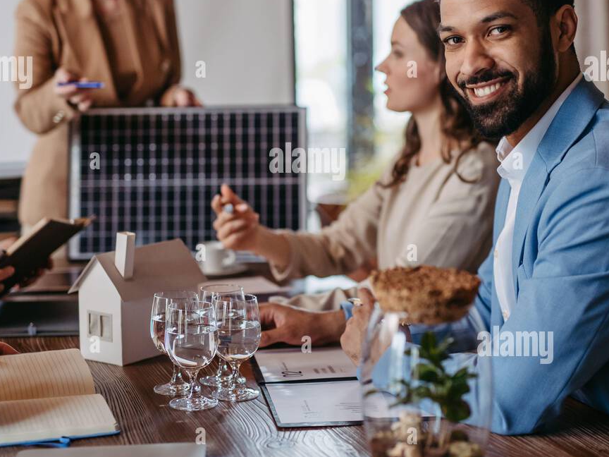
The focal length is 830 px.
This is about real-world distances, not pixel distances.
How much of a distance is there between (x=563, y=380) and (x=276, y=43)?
2.93 meters

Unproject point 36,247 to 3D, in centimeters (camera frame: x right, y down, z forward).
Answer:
(-55, 4, 171)

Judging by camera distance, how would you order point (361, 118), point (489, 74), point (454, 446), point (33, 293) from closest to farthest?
point (454, 446), point (489, 74), point (33, 293), point (361, 118)

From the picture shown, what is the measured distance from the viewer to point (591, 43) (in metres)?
4.02

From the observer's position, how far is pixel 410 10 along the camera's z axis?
2.08 metres

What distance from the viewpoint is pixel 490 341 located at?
100cm

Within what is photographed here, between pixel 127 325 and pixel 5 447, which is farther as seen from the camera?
pixel 127 325

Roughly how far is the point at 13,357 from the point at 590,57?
343 cm

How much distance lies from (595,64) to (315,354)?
3.18 metres

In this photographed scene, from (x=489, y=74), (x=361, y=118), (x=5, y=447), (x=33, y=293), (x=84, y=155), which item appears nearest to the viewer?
(x=5, y=447)

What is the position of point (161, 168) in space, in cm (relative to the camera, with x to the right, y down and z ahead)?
(-43, -18, 248)

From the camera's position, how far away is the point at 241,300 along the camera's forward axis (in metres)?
1.29

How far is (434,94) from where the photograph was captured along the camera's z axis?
82.8 inches

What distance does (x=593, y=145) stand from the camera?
49.1 inches

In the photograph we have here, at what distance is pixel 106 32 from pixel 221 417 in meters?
2.44

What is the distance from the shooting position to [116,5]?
11.0 ft

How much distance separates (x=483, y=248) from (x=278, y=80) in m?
2.04

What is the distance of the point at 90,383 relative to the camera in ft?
4.23

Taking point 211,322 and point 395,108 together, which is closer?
point 211,322

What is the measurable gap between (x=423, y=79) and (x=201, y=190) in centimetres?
81

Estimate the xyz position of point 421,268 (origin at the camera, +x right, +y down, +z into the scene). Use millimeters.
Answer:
(138, 47, 979)

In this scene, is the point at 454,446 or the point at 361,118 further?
the point at 361,118

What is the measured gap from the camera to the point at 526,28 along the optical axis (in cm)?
133
